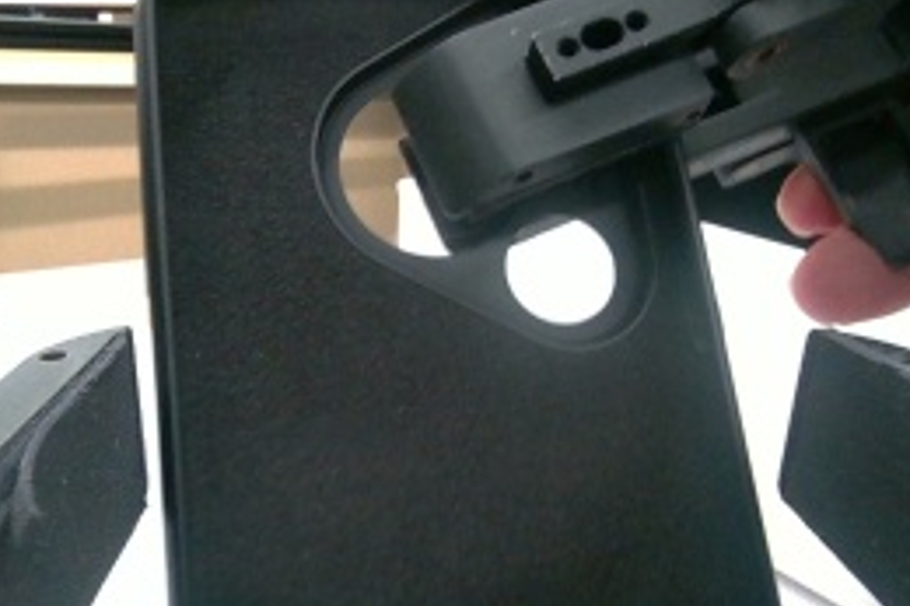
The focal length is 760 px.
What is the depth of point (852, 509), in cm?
8.4
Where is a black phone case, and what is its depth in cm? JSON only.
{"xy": [474, 590], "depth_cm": 9.0}
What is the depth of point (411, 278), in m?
0.102
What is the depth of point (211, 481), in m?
0.090
